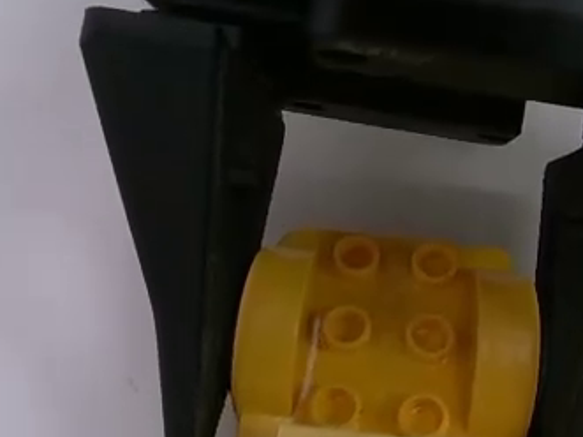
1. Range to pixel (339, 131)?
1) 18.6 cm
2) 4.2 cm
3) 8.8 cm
1)
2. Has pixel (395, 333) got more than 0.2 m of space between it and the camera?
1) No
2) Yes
1)
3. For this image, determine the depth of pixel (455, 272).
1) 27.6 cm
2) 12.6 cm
2)
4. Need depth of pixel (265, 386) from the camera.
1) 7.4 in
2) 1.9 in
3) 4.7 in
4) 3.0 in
3)
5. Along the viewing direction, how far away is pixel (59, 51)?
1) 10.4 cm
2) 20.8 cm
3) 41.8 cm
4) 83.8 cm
2)
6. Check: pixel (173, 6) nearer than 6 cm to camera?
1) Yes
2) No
2)
